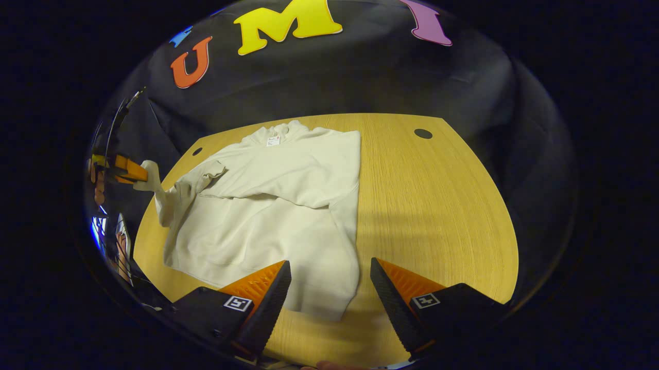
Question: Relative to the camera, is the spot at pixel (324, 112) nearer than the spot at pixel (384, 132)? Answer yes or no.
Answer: No

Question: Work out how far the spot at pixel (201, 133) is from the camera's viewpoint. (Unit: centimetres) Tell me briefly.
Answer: Estimated at 63.3 cm.

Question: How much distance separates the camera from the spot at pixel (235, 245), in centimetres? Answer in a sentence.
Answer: It's roughly 22.8 cm from the lens.

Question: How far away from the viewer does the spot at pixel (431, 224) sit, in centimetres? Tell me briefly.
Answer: Somewhere near 22.6 cm.

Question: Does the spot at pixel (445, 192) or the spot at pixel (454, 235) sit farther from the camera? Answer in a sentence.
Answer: The spot at pixel (445, 192), it's more distant.

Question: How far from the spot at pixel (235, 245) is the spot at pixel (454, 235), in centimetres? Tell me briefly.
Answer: Looks like 36.5 cm.

